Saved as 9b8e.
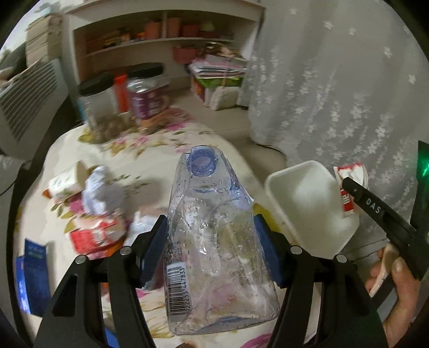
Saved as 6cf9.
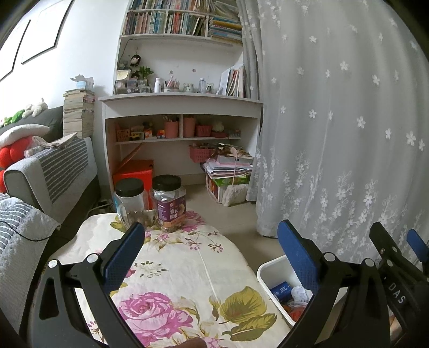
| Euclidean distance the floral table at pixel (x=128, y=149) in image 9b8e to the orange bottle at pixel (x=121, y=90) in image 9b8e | 5.8 in. |
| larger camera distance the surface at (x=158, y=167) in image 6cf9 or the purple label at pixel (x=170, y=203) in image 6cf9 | The surface at (x=158, y=167) in image 6cf9. |
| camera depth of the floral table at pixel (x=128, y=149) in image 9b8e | 13.4 in. |
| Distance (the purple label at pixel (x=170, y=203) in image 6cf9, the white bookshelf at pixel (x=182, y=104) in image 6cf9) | 24.0 in. |
